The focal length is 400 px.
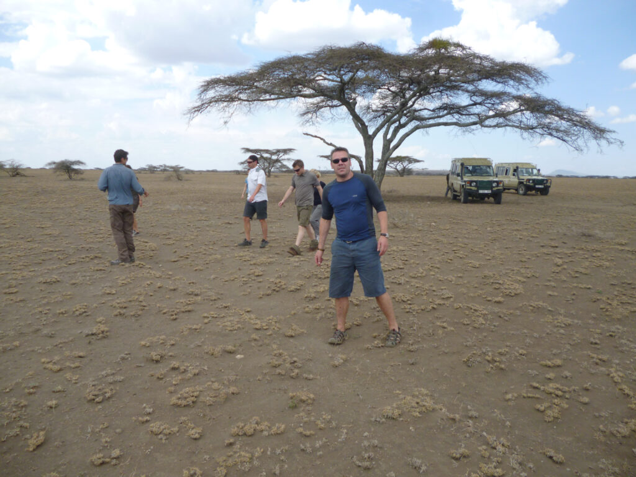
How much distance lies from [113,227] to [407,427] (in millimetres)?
5547

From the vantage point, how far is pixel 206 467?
2.42 m

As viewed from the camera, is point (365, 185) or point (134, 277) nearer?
point (365, 185)

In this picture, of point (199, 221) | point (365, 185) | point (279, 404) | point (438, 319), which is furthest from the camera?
point (199, 221)

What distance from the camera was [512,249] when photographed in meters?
7.88

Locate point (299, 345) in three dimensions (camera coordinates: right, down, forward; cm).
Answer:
(-19, 109, 405)

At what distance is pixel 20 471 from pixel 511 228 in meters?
10.8

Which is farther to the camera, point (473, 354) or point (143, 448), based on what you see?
point (473, 354)

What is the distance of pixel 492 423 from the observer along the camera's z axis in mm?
2844

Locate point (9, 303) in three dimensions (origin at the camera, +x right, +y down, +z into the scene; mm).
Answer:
(-3696, 776, 4730)

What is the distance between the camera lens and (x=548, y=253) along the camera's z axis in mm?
7484

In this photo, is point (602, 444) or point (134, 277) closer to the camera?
point (602, 444)

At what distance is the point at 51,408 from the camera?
2.94m

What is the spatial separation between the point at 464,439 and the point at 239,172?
2748 inches

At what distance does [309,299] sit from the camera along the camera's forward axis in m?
5.27

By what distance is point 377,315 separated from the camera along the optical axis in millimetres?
4758

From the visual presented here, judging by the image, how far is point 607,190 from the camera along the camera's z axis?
96.3 feet

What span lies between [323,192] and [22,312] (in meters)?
3.73

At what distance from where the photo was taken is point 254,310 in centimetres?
492

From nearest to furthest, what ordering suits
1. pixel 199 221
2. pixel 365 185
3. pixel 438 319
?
pixel 365 185 < pixel 438 319 < pixel 199 221

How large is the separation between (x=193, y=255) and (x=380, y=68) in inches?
476

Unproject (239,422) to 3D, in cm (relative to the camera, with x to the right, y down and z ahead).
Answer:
(-56, 132, 283)

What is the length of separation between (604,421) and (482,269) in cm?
383
